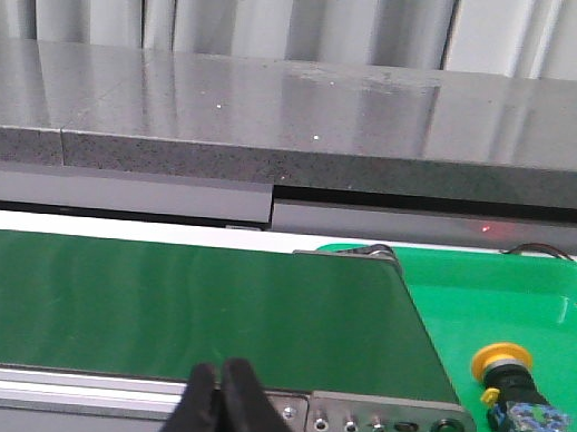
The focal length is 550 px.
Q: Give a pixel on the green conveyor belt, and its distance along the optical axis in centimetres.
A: (142, 301), 33.5 cm
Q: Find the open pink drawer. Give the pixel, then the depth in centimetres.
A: No open pink drawer in view.
